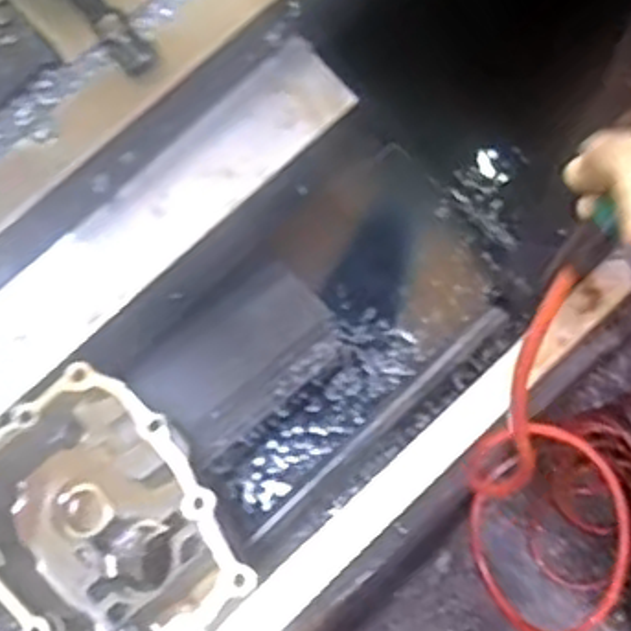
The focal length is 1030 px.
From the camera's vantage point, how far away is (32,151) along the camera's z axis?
795mm

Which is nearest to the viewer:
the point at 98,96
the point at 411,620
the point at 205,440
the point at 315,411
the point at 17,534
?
the point at 98,96

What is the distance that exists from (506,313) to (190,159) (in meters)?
0.377

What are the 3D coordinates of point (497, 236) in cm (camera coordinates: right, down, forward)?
(21.9, -9.5, 124.2)

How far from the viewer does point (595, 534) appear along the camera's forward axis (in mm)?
1439

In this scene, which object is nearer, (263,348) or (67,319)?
(67,319)

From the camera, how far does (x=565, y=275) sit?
63.2 cm

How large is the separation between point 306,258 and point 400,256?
11.1 centimetres

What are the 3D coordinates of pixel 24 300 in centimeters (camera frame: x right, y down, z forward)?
(-23.4, -1.1, 83.8)

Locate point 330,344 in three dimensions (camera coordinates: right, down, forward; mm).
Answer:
(16, 32, 1102)

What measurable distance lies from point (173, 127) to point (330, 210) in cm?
40.7

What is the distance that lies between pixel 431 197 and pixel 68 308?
1.803 ft

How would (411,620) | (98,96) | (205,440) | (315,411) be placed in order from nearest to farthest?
1. (98,96)
2. (205,440)
3. (315,411)
4. (411,620)

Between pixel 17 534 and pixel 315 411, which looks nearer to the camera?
pixel 17 534

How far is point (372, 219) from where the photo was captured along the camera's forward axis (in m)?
1.236

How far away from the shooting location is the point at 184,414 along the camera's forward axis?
1076 millimetres

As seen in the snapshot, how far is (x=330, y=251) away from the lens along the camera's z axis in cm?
123.0

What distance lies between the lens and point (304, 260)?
1230mm

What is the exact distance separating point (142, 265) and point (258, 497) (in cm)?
38.0

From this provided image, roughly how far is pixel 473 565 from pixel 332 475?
1.248 feet

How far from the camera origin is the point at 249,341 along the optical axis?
3.577 feet

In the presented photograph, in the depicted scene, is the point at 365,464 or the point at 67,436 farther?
the point at 365,464

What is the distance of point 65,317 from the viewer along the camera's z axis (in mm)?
845
